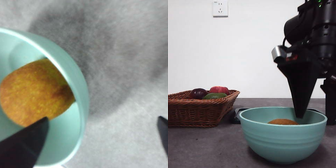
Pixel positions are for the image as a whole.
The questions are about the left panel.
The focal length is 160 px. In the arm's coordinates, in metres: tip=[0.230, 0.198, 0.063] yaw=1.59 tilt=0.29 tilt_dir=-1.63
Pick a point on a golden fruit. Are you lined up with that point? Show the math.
Golden fruit: at (35, 92)
Where the gripper would land: (114, 100)
Error right in the image ≈ -0.055 m
Error up in the image ≈ 0.019 m
Image right, in the arm's axes = (cos(yaw), sin(yaw)) = (cos(1.59), sin(1.59)) = (-0.019, 1.000)
Image up, in the arm's axes = (-sin(yaw), cos(yaw)) = (-1.000, -0.019)
Move = error right · image right + error up · image up = -0.055 · (-0.019, 1.000) + 0.019 · (-1.000, -0.019) = (-0.018, -0.055) m
New position = tip + move = (0.230, 0.198) + (-0.018, -0.055) = (0.212, 0.143) m
Length of the move = √((-0.018)² + (-0.055)²) = 0.058 m
Lined up (within 0.02 m)? 0.058 ≥ 0.02, so no
